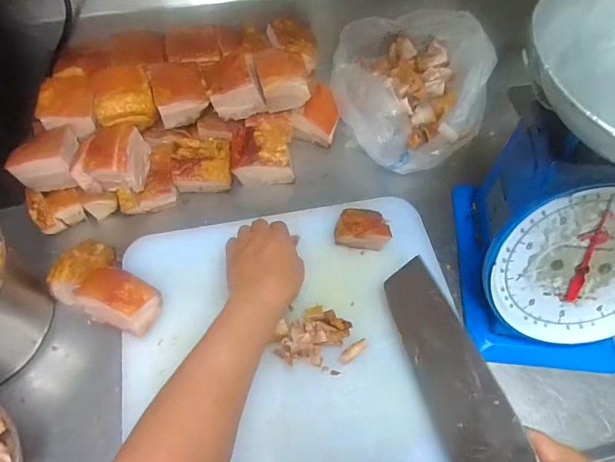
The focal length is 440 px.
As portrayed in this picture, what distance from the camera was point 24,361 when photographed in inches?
19.94

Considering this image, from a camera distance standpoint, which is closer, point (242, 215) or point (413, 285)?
point (413, 285)

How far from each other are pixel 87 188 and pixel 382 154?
40.7 cm

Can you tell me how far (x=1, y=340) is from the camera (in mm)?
479

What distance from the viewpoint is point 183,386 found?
0.34 metres

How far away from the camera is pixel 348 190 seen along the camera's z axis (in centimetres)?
68.4

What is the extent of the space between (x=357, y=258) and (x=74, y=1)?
0.55 m

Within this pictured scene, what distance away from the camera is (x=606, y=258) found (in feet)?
1.52

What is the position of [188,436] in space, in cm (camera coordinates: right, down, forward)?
(-8.7, 14.9, 31.8)

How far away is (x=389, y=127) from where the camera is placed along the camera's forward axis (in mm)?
658

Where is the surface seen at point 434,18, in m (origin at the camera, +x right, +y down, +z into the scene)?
(0.203, -0.338, 0.697)

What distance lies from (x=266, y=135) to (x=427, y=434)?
1.414 ft

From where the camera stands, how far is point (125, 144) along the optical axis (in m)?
0.57

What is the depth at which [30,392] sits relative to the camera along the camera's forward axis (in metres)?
0.50

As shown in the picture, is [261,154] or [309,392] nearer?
[309,392]

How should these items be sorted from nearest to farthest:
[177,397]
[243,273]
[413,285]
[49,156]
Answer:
[177,397]
[243,273]
[413,285]
[49,156]

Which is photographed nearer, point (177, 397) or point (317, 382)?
point (177, 397)

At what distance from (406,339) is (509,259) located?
141 millimetres

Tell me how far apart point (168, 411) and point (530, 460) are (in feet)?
1.01

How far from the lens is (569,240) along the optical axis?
0.46m

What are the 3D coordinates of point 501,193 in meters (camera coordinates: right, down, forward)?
(0.237, -0.045, 0.534)

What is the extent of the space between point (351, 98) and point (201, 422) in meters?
0.51

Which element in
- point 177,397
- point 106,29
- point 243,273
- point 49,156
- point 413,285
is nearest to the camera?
point 177,397
